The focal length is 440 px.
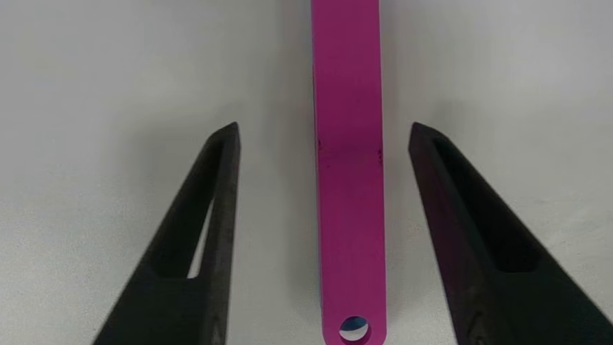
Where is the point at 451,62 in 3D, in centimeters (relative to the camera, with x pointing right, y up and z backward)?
(4.8, 3.6, -14.5)

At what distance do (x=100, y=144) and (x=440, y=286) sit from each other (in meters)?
0.121

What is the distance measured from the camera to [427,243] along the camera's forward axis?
0.489 ft

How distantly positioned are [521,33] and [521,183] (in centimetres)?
5.0

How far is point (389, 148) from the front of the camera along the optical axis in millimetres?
146

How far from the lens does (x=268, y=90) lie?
14.1 centimetres

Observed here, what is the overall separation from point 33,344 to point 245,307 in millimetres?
69

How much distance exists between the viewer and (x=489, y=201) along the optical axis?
0.095m

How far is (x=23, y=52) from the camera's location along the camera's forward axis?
13.4cm

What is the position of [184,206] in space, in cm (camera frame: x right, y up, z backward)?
(-2.6, -0.7, -9.4)

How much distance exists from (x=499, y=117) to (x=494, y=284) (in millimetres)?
86

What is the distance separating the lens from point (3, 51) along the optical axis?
0.438ft

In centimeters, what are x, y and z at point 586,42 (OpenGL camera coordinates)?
(9.4, 4.4, -14.9)

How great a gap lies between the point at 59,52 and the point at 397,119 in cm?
11.0

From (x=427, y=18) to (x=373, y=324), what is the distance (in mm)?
99

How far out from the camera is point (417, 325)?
0.151 metres

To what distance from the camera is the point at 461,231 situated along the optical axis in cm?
9.0

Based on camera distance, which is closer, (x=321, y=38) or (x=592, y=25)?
(x=321, y=38)

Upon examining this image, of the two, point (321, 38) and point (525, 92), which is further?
point (525, 92)

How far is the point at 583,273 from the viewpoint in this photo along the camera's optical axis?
155 millimetres
